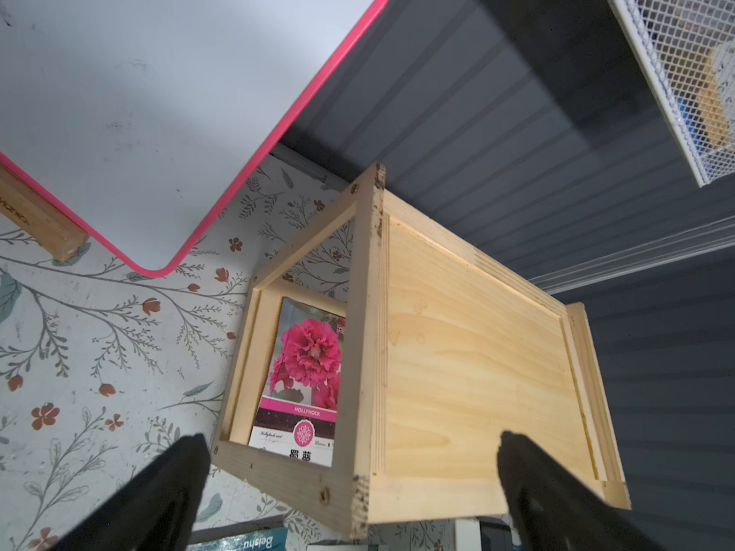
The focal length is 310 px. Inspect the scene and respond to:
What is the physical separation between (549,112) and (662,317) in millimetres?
497

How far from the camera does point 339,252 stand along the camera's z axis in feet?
1.485

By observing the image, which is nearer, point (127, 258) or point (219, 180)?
point (219, 180)

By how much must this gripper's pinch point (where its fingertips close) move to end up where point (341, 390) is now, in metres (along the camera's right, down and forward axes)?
(-0.007, 0.001, 0.052)

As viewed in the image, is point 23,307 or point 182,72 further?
point 23,307

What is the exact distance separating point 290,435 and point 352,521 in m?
0.226

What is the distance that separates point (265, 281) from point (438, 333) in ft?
0.637

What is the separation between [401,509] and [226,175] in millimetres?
215

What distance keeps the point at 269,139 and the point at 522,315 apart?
25.2cm

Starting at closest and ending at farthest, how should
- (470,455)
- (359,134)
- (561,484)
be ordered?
(561,484)
(470,455)
(359,134)

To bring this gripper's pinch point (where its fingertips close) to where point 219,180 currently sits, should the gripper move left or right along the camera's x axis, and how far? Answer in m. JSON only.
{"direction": "left", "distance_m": 0.100}

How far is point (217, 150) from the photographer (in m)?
0.206

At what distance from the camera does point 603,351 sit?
70.5 cm

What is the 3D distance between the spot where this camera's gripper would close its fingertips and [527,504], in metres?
0.050

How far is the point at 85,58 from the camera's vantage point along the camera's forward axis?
0.184 metres

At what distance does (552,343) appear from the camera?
31.4 centimetres

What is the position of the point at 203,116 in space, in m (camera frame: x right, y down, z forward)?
(-0.109, -0.098, 0.198)

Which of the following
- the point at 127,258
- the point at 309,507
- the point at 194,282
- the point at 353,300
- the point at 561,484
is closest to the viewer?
the point at 561,484

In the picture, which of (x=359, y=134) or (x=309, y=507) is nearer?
(x=309, y=507)

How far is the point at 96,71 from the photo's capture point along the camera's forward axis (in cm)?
18.7

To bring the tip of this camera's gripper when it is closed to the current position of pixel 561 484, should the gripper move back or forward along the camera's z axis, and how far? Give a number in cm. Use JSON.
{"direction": "back", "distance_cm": 2.1}

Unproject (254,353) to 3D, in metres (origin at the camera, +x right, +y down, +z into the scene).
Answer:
(-0.118, 0.076, 0.314)

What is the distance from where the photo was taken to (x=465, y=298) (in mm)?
233

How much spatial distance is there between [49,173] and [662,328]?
3.056 feet

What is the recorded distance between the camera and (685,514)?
554 millimetres

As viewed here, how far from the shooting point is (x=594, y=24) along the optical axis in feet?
1.077

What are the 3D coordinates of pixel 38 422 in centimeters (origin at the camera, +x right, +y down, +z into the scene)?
(-25.0, 10.4, 21.8)
